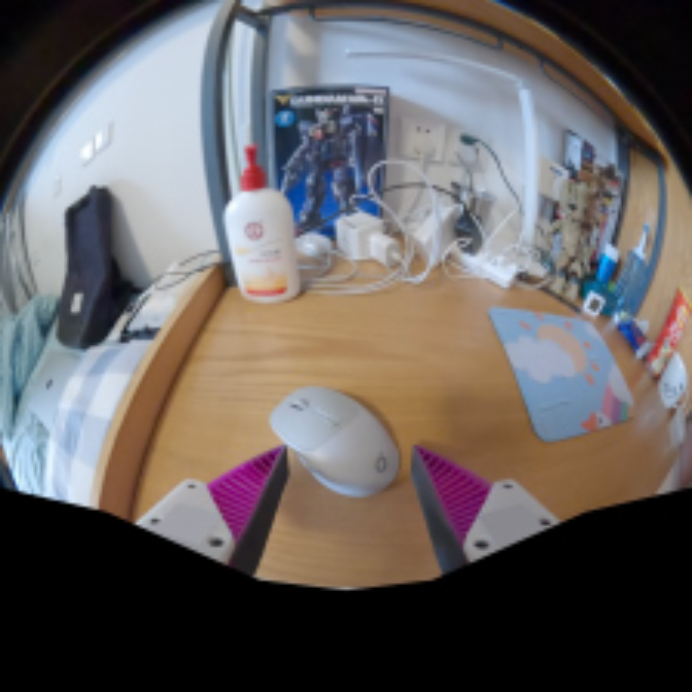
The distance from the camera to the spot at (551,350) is 299 mm.
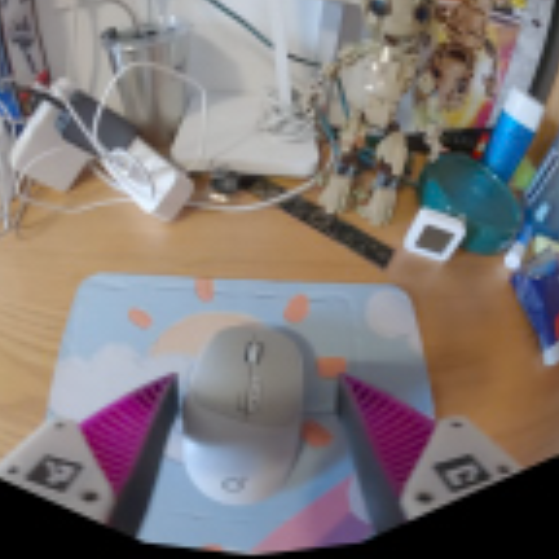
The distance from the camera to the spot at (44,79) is 305 mm.
